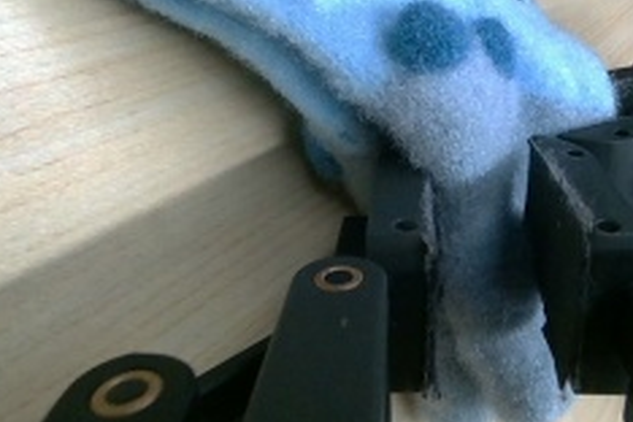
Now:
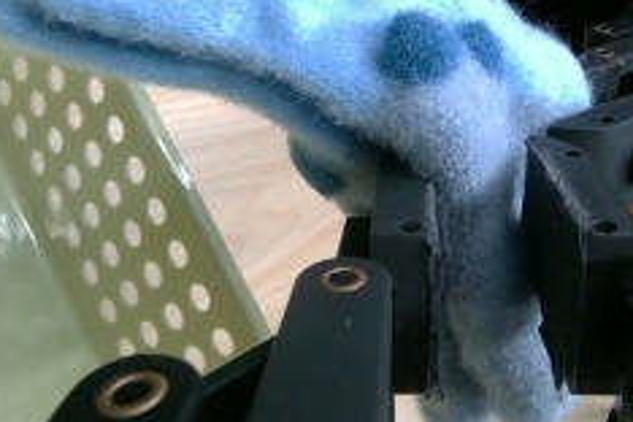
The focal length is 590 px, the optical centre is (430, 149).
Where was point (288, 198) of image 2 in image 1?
out of view
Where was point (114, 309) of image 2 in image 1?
out of view
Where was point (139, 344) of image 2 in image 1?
out of view
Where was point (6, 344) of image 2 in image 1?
out of view
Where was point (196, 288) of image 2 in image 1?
out of view
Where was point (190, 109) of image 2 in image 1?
out of view
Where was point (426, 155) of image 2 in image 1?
moved
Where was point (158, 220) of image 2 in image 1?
out of view
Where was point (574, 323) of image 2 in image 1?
on the gripper
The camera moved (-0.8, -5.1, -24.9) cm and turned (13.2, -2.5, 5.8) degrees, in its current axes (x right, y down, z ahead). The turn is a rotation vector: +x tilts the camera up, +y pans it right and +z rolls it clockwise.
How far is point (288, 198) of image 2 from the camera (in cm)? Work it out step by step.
Same point in image 1: out of view, so can't triangulate
Estimated depth ≈ 31.7 cm
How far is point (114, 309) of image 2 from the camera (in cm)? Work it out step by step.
Same point in image 1: out of view, so can't triangulate
Estimated depth ≈ 20.0 cm
